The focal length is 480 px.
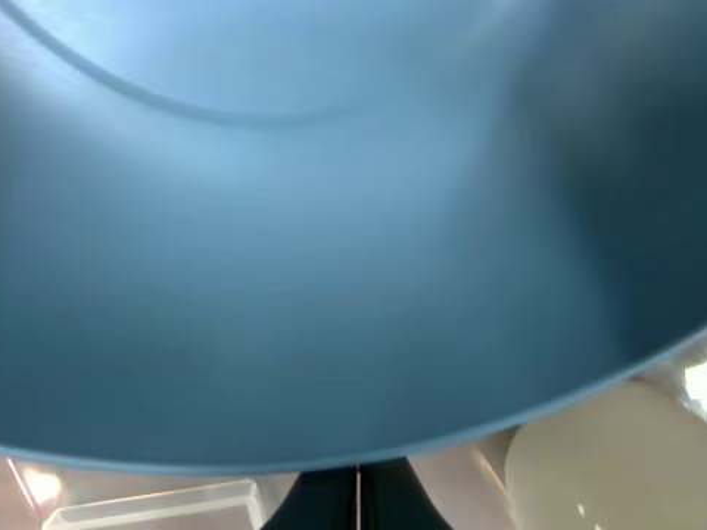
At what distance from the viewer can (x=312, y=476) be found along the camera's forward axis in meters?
0.067

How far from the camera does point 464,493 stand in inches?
6.48

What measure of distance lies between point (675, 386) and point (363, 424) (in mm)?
129

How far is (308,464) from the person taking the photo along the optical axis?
71mm

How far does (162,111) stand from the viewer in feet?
0.379

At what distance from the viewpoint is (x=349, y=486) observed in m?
0.068

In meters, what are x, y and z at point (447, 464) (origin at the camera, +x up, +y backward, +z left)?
(-0.067, -0.160, -0.032)

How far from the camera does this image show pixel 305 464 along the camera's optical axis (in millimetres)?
71

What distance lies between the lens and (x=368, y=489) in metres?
0.065

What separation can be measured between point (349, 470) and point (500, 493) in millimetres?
117

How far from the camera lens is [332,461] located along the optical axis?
7.1 centimetres

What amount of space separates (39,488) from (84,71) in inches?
5.25

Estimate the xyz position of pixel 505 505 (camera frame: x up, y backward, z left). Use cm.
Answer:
(-8.5, -16.7, -5.4)

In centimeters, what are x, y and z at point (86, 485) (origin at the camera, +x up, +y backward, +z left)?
(-7.3, -15.8, 8.8)

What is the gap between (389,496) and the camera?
0.202 ft
